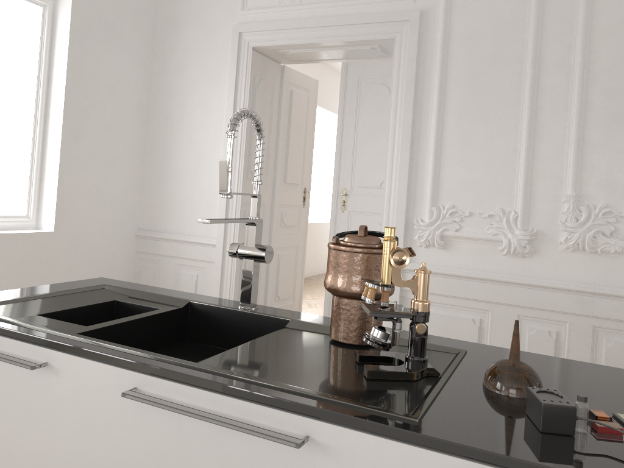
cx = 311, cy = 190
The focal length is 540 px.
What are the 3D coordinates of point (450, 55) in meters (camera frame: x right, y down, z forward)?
(0.96, -0.94, 3.73)

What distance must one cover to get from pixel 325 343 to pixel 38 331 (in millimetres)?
648

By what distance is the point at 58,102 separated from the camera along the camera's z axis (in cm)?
406

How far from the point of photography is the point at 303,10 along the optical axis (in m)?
4.21

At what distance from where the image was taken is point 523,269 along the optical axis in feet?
11.4

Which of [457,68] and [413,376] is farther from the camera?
[457,68]

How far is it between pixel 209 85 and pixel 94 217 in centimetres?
144

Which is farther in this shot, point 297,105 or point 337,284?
point 297,105

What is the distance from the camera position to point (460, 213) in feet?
11.9

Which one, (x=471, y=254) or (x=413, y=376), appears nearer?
(x=413, y=376)

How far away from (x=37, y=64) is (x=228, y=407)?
3.86m

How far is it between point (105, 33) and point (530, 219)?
3.51 metres

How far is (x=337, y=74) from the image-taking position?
8.74m

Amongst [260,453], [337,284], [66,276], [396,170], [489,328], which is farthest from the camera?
[66,276]

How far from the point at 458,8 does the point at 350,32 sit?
0.79m

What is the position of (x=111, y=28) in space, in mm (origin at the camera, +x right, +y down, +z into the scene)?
(-1638, -1330, 4408)

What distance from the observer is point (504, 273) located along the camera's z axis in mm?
3523

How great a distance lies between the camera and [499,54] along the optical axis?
11.8 feet

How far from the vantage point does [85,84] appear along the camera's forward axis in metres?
4.20

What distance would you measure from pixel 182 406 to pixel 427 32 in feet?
11.1

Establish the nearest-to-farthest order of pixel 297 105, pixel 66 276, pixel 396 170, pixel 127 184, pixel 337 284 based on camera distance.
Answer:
pixel 337 284
pixel 396 170
pixel 66 276
pixel 127 184
pixel 297 105

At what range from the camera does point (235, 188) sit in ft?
14.5

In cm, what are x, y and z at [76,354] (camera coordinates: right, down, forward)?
(-49, 34, 112)
